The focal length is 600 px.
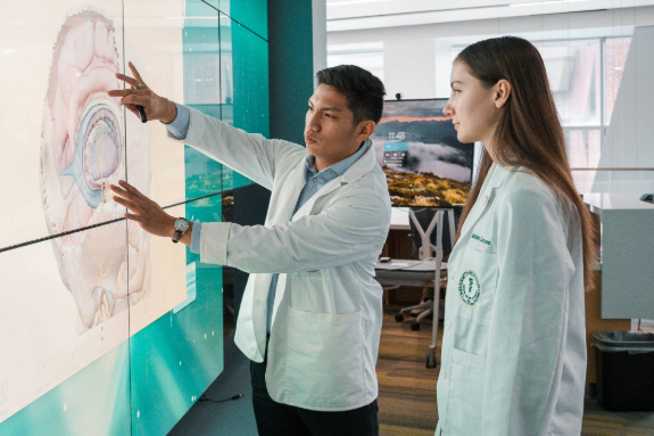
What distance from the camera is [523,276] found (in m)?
1.09

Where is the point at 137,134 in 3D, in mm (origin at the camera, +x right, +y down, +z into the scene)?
(-602, -263, 1903)

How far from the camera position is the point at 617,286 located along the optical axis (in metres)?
3.57

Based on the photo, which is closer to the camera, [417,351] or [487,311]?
[487,311]

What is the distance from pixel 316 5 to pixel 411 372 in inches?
99.8

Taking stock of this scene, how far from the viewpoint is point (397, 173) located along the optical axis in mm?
4290

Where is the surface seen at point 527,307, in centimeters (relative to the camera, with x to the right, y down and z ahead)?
(37, 16, 110)

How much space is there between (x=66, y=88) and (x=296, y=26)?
171 centimetres

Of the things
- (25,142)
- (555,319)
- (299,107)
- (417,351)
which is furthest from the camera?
(417,351)

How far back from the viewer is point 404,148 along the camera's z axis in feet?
14.0

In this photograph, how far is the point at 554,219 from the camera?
3.63 ft

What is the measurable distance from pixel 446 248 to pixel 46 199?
4.82 metres

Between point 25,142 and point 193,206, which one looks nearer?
point 25,142

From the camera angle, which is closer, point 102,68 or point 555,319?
point 555,319

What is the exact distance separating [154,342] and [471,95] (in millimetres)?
1406

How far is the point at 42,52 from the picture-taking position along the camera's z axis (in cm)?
139

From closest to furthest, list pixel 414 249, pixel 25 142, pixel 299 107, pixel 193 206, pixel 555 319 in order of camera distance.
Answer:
pixel 555 319 → pixel 25 142 → pixel 193 206 → pixel 299 107 → pixel 414 249

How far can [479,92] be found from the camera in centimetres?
121

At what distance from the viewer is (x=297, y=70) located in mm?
3005

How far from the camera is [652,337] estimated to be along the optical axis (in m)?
3.65

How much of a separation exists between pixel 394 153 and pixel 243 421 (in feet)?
7.51

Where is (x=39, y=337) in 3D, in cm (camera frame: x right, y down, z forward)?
(-67, 28, 140)

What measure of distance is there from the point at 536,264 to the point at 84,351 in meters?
1.19
